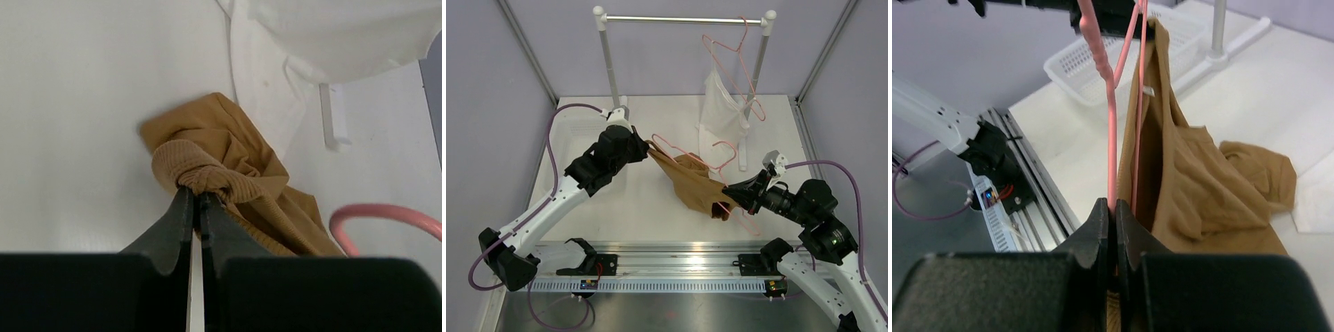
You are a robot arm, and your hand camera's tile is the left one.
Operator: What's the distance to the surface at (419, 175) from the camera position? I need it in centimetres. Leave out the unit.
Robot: 64.1
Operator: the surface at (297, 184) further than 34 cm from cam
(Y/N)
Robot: Y.
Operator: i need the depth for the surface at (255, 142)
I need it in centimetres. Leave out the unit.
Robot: 45.9
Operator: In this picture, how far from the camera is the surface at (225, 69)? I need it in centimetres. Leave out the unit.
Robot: 47.6
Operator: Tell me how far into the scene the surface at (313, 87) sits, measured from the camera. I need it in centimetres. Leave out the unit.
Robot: 54.6
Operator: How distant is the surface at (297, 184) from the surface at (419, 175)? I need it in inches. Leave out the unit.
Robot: 11.2
